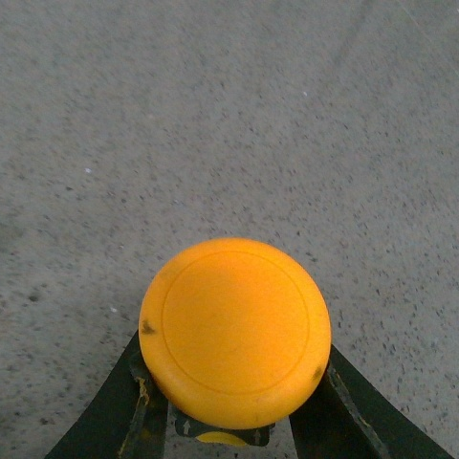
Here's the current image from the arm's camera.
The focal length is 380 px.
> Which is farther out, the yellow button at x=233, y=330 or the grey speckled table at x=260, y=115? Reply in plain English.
Comparing how far the yellow button at x=233, y=330 and the grey speckled table at x=260, y=115 are from the camera, the farther is the grey speckled table.
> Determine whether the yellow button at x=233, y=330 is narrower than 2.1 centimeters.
no
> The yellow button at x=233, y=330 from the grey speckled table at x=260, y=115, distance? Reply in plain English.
A straight line from the yellow button at x=233, y=330 to the grey speckled table at x=260, y=115 would be 0.224 meters long.
